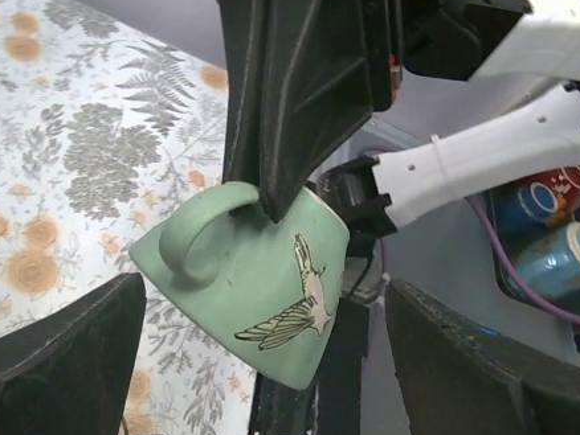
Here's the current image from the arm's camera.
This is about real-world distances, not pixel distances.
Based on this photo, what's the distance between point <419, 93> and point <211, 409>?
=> 55.7cm.
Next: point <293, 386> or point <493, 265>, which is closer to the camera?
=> Point <293, 386>.
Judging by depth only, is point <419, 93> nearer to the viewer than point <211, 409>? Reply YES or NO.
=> NO.
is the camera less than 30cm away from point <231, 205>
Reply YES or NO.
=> YES.
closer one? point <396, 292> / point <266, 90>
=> Point <396, 292>.
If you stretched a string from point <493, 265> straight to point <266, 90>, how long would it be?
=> 69.9cm.
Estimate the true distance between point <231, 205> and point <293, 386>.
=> 7.3cm.
